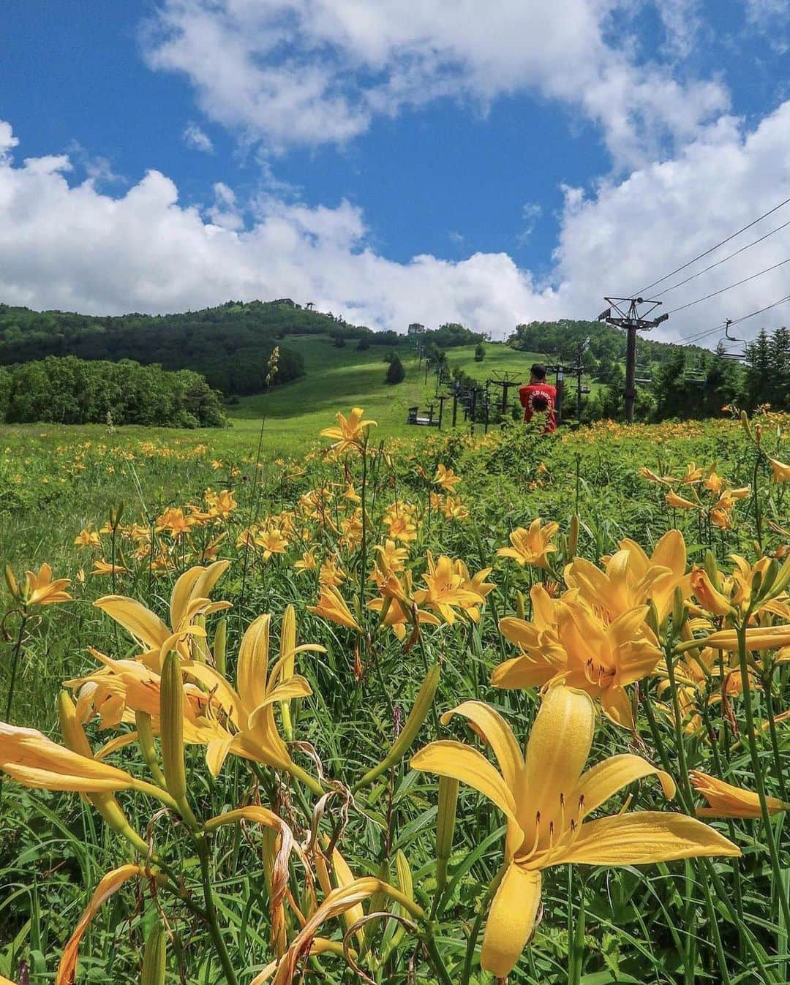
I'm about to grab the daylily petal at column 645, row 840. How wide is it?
About 0.7 inches.
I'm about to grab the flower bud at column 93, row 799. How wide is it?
About 0.6 inches.
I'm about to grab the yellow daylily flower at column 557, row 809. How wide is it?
About 4.5 inches.
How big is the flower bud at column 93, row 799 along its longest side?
About 2.7 inches.
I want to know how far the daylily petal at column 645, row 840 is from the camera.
About 9.3 inches.
